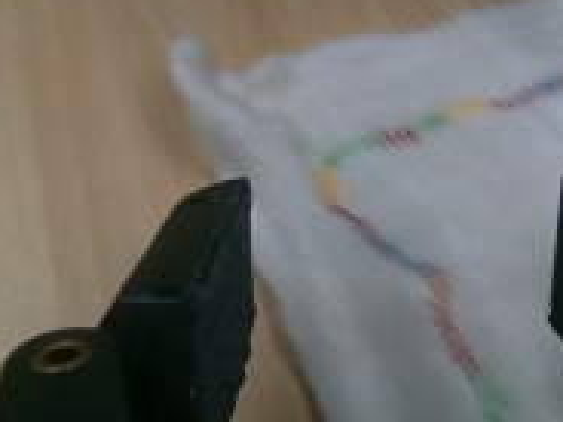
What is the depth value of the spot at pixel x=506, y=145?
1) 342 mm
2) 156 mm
2

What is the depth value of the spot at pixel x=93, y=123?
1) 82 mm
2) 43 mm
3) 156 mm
3

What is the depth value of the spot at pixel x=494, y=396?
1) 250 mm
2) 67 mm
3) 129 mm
3

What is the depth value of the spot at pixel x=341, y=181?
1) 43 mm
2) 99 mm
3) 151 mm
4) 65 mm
3

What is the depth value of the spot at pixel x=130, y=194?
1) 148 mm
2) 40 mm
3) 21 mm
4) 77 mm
1

